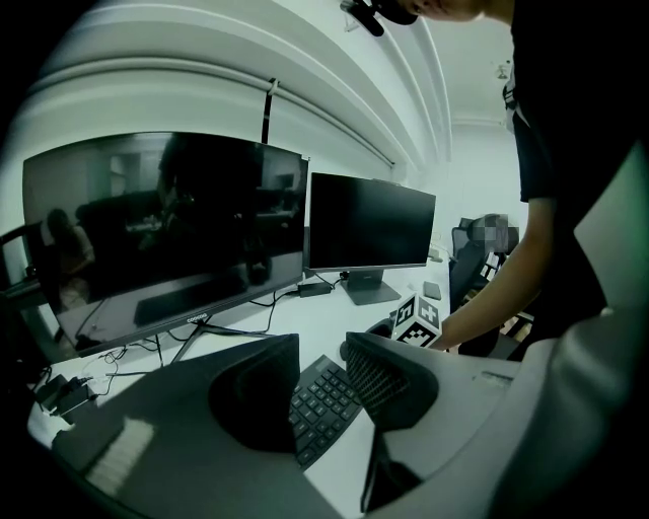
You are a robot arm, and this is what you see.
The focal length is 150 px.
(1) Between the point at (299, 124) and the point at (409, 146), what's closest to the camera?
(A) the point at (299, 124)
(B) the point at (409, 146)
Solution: (A) the point at (299, 124)
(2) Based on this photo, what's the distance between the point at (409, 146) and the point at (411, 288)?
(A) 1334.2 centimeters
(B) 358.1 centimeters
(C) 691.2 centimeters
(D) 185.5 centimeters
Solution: (D) 185.5 centimeters
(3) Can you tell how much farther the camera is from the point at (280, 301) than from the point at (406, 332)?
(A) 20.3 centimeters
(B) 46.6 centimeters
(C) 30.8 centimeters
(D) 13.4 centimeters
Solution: (C) 30.8 centimeters
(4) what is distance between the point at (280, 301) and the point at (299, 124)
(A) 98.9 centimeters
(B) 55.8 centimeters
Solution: (A) 98.9 centimeters
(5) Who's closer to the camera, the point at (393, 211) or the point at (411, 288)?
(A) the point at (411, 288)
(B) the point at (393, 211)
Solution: (B) the point at (393, 211)
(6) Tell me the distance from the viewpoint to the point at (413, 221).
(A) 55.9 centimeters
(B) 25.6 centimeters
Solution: (A) 55.9 centimeters
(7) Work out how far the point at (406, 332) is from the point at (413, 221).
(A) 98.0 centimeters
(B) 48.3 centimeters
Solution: (B) 48.3 centimeters
